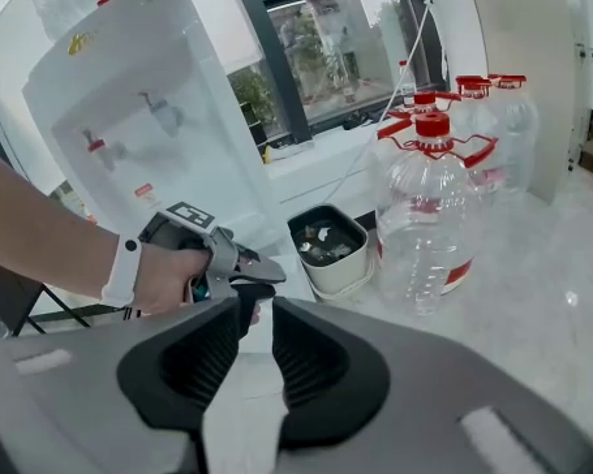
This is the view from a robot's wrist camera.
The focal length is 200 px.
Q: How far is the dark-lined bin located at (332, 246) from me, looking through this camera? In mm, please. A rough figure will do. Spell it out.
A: six hundred sixteen millimetres
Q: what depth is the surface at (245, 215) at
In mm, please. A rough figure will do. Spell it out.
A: three hundred twenty-two millimetres
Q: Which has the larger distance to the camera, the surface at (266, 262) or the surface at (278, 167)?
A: the surface at (278, 167)
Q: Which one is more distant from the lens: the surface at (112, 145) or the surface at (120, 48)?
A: the surface at (112, 145)
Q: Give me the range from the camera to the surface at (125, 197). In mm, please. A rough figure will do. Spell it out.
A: two hundred thirty-three millimetres
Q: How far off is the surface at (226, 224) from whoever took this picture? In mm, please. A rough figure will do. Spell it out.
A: three hundred twenty millimetres
